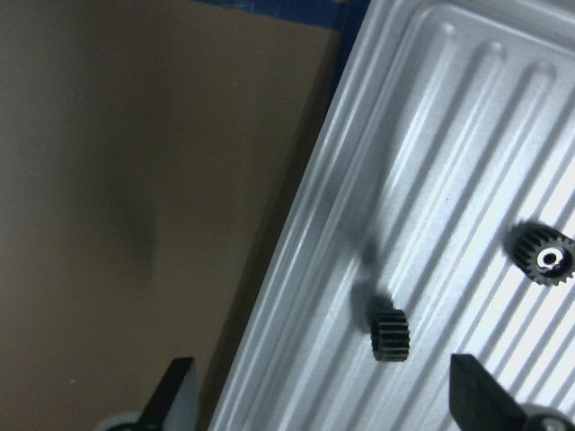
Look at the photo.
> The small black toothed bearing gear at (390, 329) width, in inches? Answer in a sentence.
The real width of the small black toothed bearing gear at (390, 329) is roughly 0.6 in.
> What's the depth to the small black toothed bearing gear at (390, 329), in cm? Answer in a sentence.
The range from the camera to the small black toothed bearing gear at (390, 329) is 17.6 cm.
